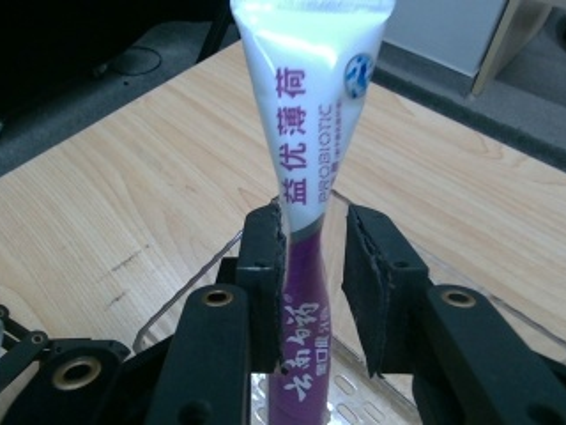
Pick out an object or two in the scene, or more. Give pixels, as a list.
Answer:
- toothpaste tube (308, 151)

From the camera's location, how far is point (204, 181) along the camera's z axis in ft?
1.007

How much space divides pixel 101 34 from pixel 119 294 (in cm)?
135.2

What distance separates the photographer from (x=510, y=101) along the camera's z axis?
1.273 metres

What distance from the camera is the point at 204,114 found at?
0.358 metres

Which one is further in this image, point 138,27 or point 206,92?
point 138,27

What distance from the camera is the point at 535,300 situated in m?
0.242

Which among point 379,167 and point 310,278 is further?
point 379,167

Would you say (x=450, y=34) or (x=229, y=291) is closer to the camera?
(x=229, y=291)

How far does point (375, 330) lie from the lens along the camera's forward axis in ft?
0.260

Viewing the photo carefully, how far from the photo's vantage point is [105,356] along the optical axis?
6.0cm

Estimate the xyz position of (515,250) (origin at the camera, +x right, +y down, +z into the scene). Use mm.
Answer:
(160, 26, 263)

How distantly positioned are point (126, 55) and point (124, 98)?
26.9cm

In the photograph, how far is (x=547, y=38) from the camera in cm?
149.1

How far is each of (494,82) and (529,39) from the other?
11.86 inches

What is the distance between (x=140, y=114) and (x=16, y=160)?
1.123 metres

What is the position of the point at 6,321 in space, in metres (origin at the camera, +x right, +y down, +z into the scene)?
(-0.132, 0.052, 0.182)

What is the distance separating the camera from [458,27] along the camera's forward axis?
3.896 feet
